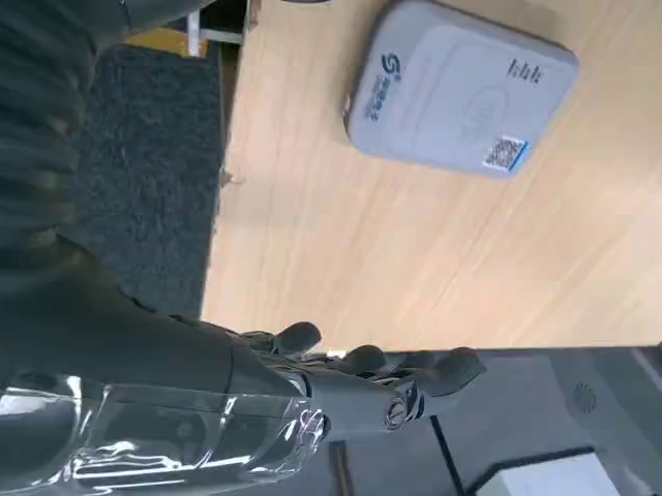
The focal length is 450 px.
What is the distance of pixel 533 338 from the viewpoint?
1.667 feet

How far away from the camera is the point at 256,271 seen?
33.9 cm

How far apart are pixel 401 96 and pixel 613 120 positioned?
18.2 centimetres

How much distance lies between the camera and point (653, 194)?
0.376m

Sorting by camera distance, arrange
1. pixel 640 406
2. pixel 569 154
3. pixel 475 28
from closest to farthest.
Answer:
pixel 475 28 → pixel 569 154 → pixel 640 406

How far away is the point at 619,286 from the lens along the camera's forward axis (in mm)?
474

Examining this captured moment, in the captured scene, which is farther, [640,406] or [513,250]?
[640,406]

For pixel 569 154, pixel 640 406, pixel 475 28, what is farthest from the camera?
pixel 640 406

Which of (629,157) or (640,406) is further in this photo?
(640,406)

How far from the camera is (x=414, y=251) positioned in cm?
36.0

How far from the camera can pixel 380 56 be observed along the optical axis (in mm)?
226

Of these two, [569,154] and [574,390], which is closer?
[569,154]

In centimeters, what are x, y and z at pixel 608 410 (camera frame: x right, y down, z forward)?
(84.6, 49.8, 127.4)

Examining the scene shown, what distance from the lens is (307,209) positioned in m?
0.309

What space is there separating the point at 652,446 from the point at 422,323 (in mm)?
1144

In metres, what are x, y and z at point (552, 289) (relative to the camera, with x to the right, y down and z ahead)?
(0.232, 0.044, 0.447)

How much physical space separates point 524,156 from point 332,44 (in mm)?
140

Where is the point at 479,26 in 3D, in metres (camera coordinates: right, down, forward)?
(0.076, -0.114, 0.223)

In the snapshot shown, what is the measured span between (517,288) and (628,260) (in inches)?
5.14

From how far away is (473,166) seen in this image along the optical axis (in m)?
0.278

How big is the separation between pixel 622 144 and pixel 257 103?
0.276 meters

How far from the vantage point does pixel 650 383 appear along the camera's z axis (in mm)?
1298

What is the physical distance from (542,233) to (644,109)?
0.402ft
